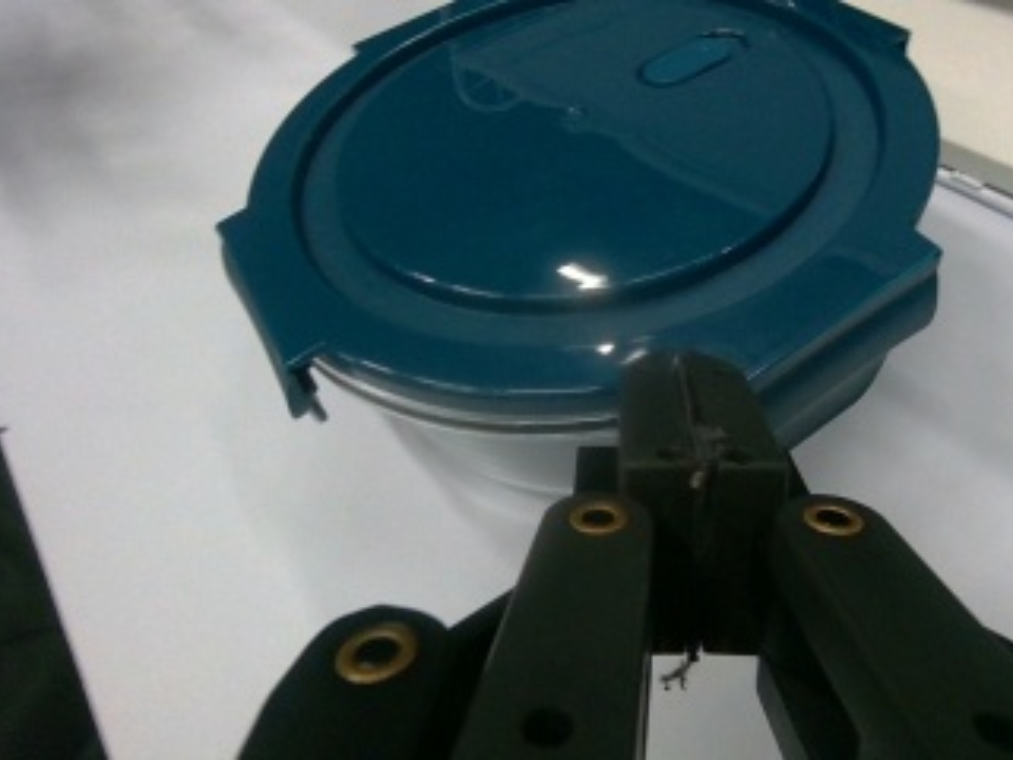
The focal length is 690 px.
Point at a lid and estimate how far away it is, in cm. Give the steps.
Pixel: (580, 182)
Opposite edges: (239, 213), (919, 213)
Apparent size = 919 − 239 = 680 px
Actual size ≈ 14.2 cm
Depth = focal length × actual size ÷ apparent size = 690 × 14.2 ÷ 680 = 14.4 cm
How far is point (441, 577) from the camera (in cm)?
16.3
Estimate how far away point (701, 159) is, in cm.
13.2
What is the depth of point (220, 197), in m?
0.269
